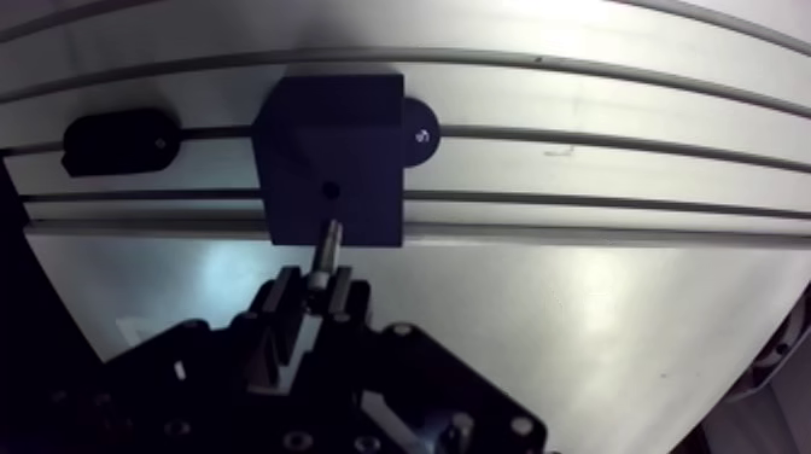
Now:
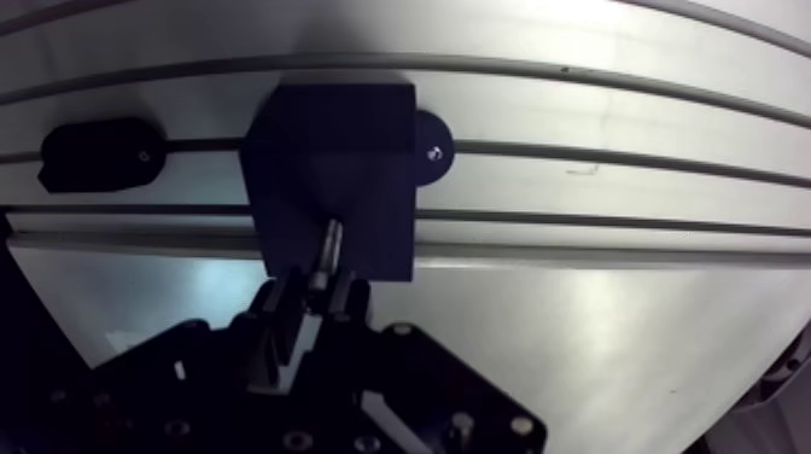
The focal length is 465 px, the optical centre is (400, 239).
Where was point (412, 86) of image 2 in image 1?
[401, 76]
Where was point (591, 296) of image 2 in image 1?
[577, 273]
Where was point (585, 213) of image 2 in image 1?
[565, 193]
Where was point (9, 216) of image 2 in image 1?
[26, 206]
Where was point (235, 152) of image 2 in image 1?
[247, 140]
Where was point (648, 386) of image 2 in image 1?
[639, 370]
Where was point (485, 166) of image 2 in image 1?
[470, 148]
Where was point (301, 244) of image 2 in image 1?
[303, 213]
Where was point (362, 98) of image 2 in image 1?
[357, 86]
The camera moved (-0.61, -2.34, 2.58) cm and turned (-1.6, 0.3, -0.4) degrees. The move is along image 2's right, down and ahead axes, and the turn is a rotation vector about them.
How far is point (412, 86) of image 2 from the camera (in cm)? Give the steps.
In image 1: (401, 76)
Lens distortion: too large to triangulate
Depth by eye ~ 22.9 cm
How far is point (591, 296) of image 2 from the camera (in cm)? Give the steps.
In image 1: (577, 273)
Lens distortion: too large to triangulate
Depth by eye ~ 32.4 cm
